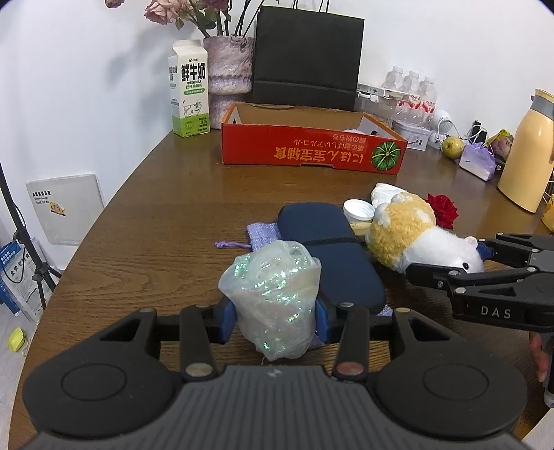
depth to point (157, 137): 680 millimeters
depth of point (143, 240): 250 millimeters
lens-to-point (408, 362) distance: 57 millimeters
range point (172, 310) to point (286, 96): 536 millimeters
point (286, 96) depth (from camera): 550 millimeters
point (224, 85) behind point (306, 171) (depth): 98 millimeters
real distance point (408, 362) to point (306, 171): 376 millimeters
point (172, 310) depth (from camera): 186 millimeters
